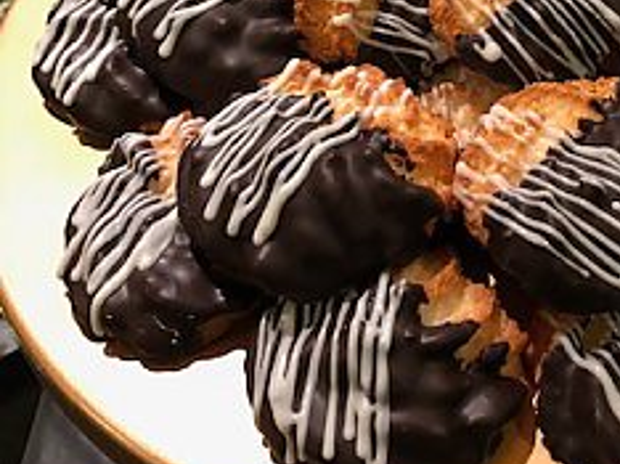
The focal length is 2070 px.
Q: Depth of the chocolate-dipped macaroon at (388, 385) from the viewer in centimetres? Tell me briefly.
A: Roughly 53.8 cm.
